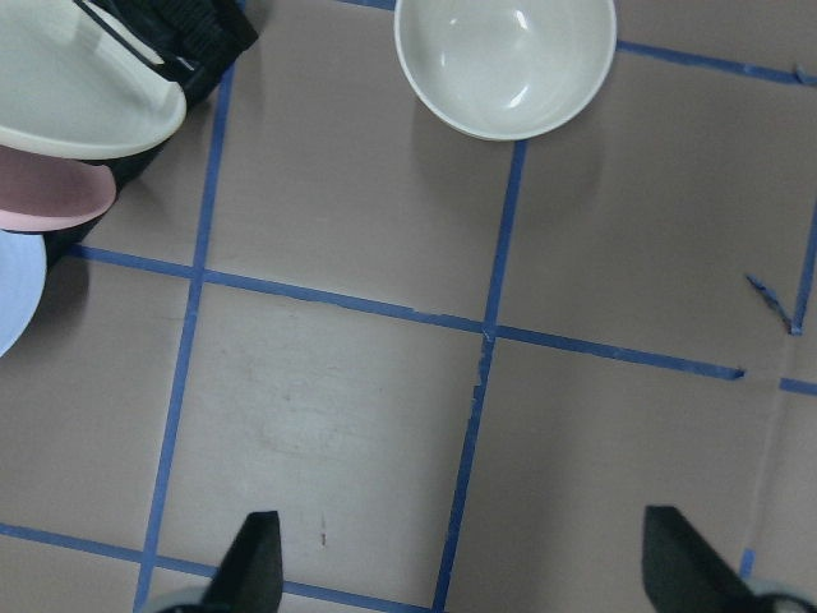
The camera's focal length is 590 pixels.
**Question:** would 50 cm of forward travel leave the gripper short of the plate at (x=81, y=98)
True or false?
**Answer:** false

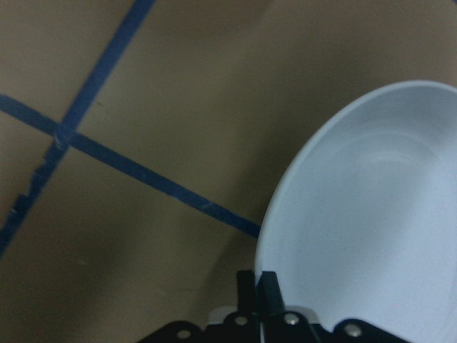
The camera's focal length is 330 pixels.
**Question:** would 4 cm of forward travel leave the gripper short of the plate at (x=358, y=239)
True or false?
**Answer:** true

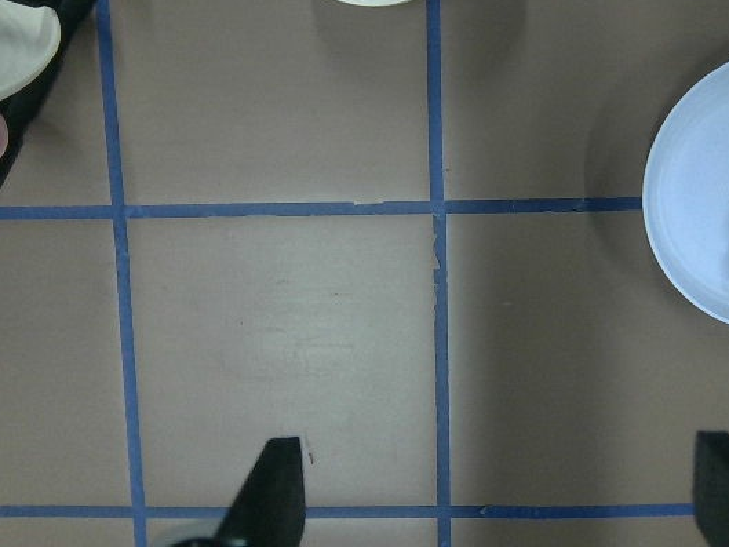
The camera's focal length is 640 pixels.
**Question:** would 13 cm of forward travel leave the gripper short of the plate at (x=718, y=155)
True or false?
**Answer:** true

